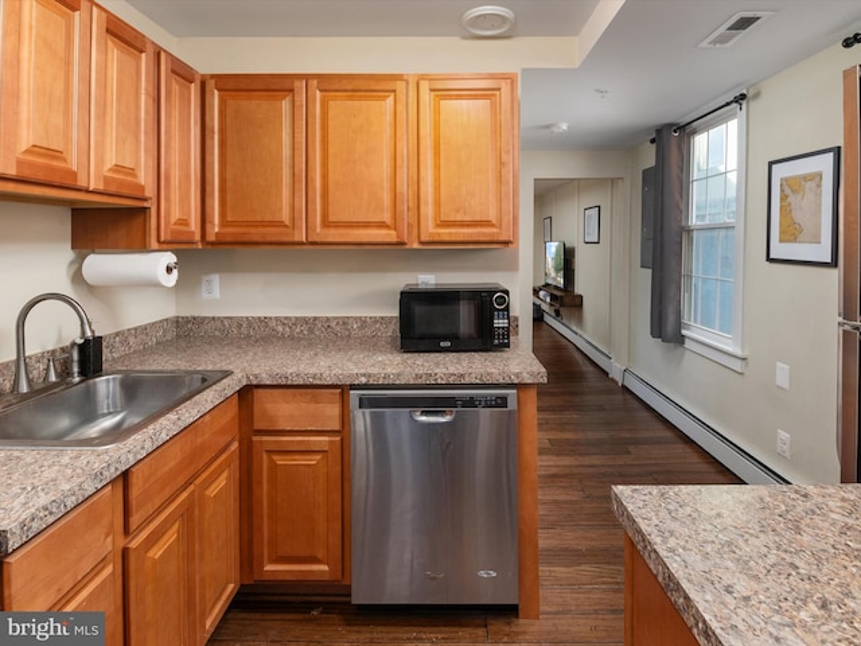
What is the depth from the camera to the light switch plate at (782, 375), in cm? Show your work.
Edges: (782, 362), (782, 388)
True span across the line of sight ~ 13.6 cm
Apparent span = 388 - 362 = 26 px
Focal length ~ 630 px
Depth = focal length * true span / apparent span = 630 * 13.6 / 26 = 329.5 cm
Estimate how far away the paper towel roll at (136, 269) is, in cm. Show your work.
Edges: (81, 269), (178, 269)
True span across the line of sight ~ 33.6 cm
Apparent span = 178 - 81 = 97 px
Depth = focal length * true span / apparent span = 630 * 33.6 / 97 = 218.2 cm
